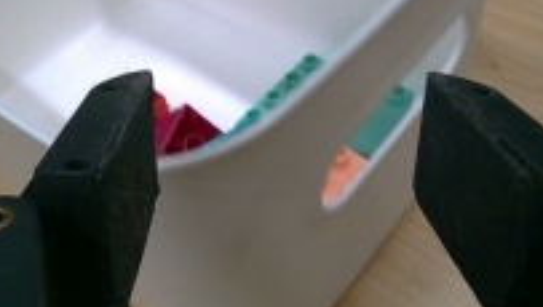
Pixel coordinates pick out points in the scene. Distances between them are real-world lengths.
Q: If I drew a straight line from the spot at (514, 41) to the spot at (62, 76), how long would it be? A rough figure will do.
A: 27 centimetres
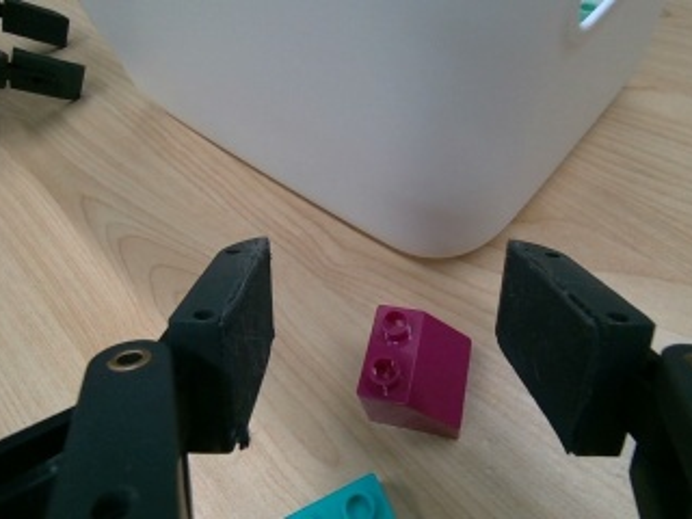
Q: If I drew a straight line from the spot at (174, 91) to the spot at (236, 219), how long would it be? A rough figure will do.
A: 7 centimetres
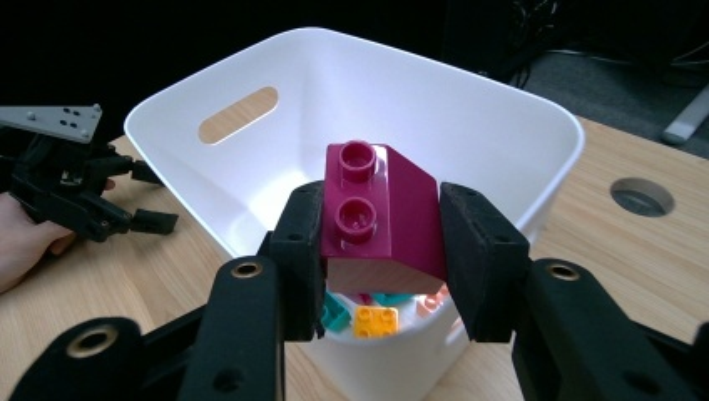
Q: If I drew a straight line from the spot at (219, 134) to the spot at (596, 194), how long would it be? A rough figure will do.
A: 45 centimetres
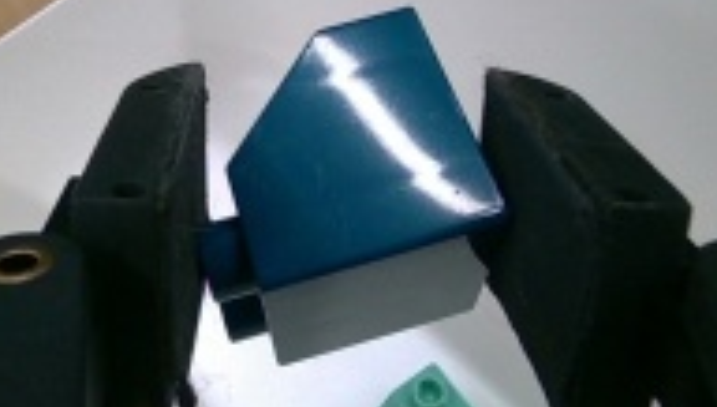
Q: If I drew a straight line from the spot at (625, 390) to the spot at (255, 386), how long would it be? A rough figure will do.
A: 21 centimetres
